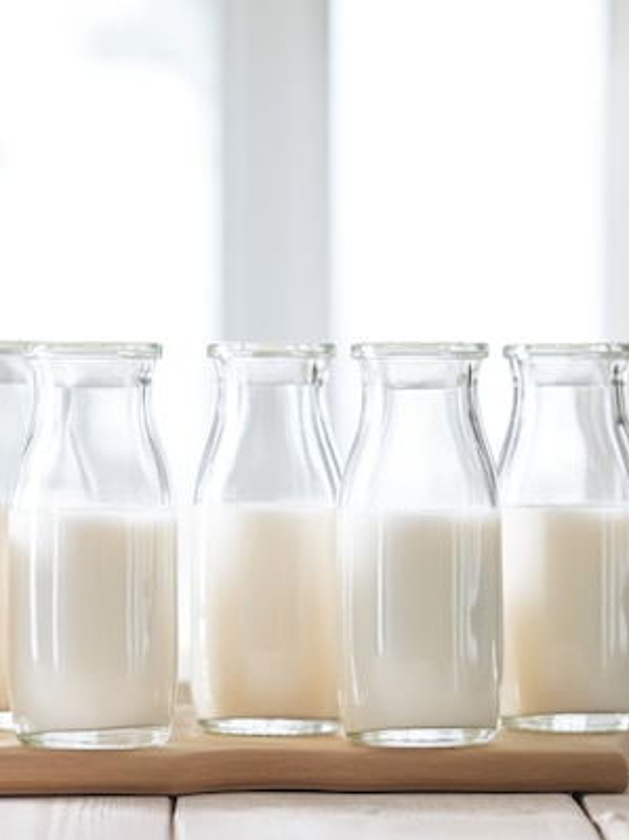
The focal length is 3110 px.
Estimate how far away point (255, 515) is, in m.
1.108
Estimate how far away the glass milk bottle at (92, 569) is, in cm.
107.5
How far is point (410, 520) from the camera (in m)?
1.076
